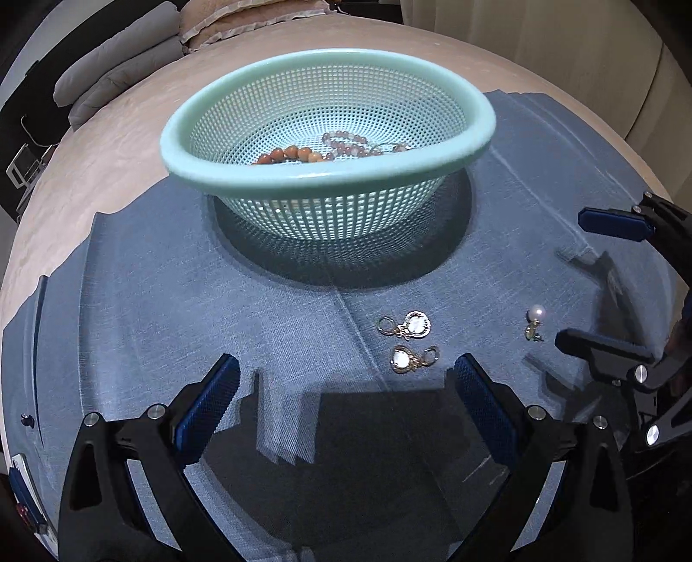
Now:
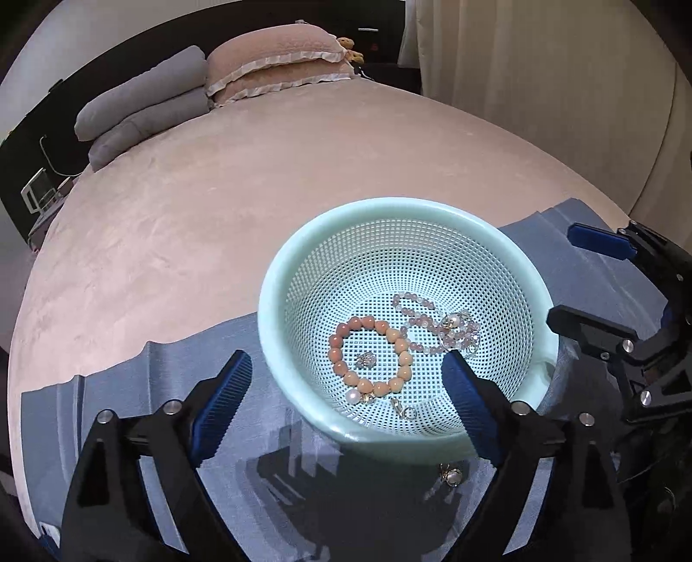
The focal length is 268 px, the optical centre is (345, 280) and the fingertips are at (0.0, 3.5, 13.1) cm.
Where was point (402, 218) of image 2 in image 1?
[328, 65]
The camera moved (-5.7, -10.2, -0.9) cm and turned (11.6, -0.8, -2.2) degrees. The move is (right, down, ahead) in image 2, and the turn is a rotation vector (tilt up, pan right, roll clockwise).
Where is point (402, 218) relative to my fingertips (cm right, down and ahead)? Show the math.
Same point in image 1: (328, 65)
Lens distortion: too large to triangulate
Depth: about 23.1 cm
Right of the camera: about 5.1 cm
Down from the camera: about -5.5 cm
Offset = (right, down, depth) - fingertips = (5.1, -5.5, 23.1) - (0.0, 3.5, 13.1) = (5.1, -9.0, 10.0) cm
Between the fingers? no
